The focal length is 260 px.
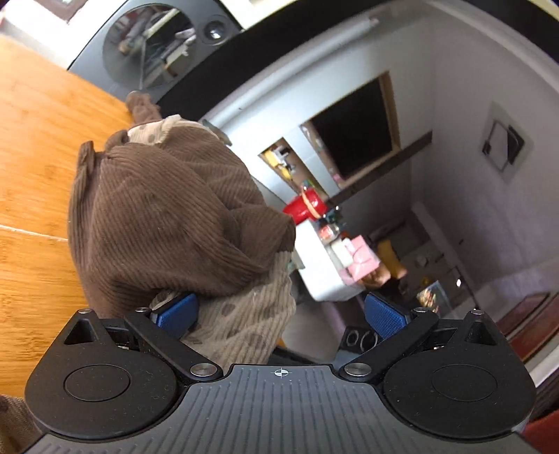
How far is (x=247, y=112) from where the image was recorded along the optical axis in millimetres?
2195

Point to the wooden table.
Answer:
(38,147)

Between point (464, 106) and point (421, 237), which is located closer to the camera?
point (464, 106)

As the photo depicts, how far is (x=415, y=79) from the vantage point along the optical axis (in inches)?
98.05

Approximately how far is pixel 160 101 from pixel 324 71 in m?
1.550

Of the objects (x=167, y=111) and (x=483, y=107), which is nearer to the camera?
(x=167, y=111)

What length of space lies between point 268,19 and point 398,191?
4.062m

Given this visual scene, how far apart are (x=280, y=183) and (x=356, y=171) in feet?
3.897

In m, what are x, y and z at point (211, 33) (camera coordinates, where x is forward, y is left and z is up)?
(1.138, 0.392, 1.112)

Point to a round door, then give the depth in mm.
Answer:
[150,45], 1033 mm

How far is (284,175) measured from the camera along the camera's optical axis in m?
3.115

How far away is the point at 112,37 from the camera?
2.844ft

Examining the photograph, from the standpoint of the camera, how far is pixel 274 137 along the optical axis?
2582mm

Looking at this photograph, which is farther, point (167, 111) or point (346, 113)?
point (346, 113)

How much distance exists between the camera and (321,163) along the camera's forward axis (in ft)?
10.559

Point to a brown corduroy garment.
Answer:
(168, 217)

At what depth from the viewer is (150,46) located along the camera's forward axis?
1.036m

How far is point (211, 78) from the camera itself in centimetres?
141.1

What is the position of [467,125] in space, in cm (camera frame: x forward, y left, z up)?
(251.0, -237.8, 132.4)

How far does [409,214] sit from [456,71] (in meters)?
3.908
